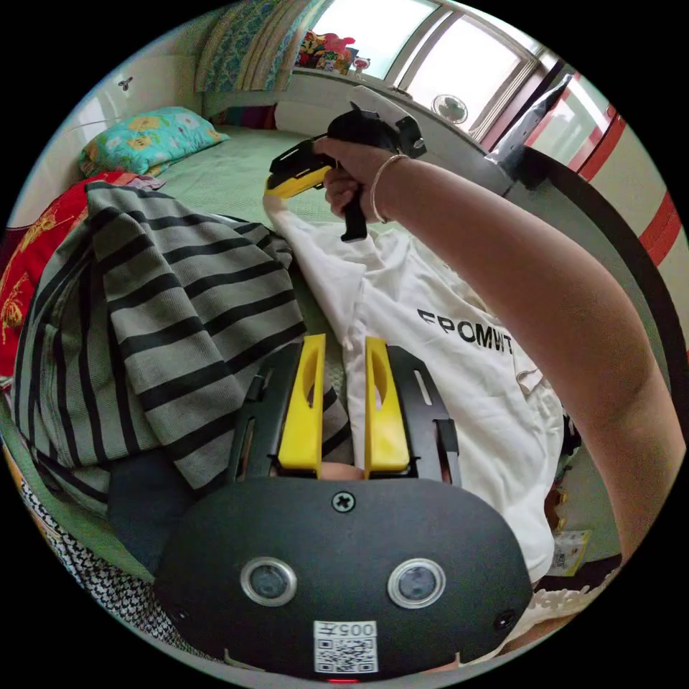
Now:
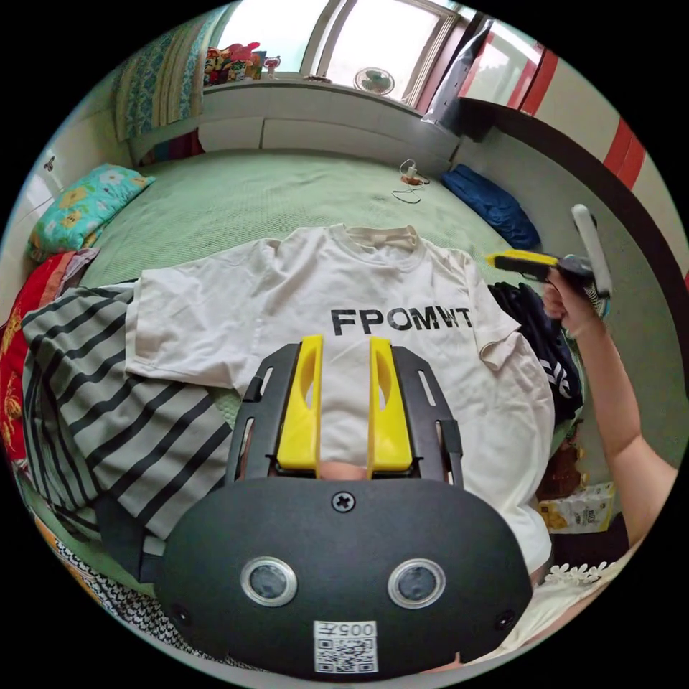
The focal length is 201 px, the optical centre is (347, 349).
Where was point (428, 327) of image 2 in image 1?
[485, 345]
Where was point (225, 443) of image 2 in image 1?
[332, 407]
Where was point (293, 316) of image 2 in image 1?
[390, 303]
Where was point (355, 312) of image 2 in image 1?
[434, 316]
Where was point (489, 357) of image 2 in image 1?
[524, 381]
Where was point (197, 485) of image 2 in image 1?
hidden
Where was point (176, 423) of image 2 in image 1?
hidden
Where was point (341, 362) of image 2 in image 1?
[425, 355]
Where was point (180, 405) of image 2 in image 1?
hidden
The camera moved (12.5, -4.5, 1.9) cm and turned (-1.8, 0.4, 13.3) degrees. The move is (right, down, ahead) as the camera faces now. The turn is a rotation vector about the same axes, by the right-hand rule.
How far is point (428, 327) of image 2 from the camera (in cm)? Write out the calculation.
Same point in image 1: (485, 345)
Lens distortion: too large to triangulate
Depth by eye ≈ 33.9 cm
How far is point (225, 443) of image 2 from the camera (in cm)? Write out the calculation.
Same point in image 1: (332, 407)
Lens distortion: too large to triangulate
Depth by eye ≈ 17.5 cm
